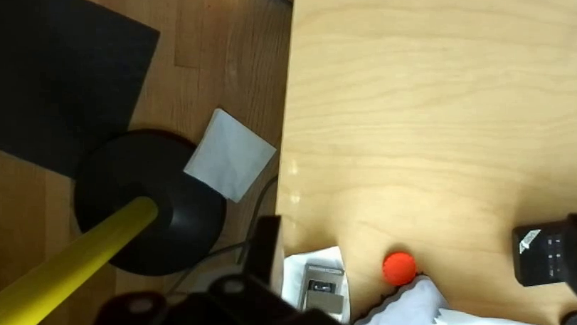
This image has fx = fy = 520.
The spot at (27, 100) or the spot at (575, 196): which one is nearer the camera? the spot at (575, 196)
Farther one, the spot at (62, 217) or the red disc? the spot at (62, 217)
